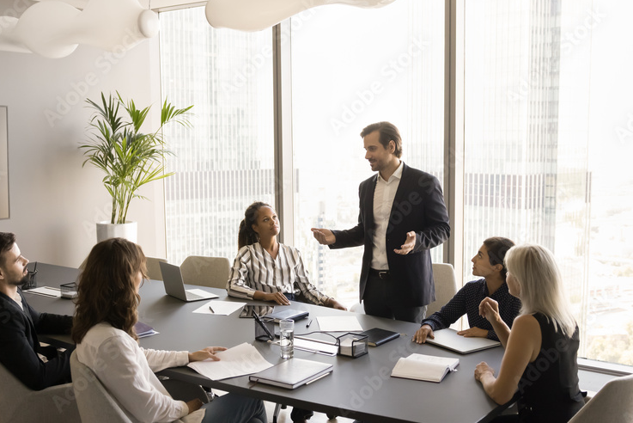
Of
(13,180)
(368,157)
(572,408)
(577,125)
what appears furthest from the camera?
(13,180)

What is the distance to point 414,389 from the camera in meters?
2.45

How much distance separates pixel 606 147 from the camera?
4648 millimetres

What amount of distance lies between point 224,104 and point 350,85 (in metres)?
1.58

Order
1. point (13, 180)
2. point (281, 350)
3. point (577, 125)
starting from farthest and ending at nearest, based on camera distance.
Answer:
1. point (13, 180)
2. point (577, 125)
3. point (281, 350)

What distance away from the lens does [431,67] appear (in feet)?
17.3

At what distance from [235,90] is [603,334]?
4.08m

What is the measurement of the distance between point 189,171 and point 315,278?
1.93 meters

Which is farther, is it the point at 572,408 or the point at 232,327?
the point at 232,327

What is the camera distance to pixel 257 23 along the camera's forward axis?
3.04 meters

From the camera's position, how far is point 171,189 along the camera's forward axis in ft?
23.9

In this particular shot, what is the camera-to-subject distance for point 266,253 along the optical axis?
4022 mm

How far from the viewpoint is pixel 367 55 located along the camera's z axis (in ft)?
18.7

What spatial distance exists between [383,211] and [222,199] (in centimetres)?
331

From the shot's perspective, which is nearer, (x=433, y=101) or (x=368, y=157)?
(x=368, y=157)

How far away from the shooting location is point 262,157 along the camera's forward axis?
6.56m

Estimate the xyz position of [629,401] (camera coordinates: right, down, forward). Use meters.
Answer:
(1.02, 0.62, 2.14)

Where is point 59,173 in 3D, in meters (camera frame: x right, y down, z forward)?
(-2.56, -0.38, 6.62)

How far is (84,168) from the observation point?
269 inches

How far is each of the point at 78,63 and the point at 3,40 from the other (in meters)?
2.54

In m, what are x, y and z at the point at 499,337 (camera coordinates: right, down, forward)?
(0.77, 0.53, 2.78)

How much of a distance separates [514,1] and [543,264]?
3108mm

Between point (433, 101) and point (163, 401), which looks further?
point (433, 101)
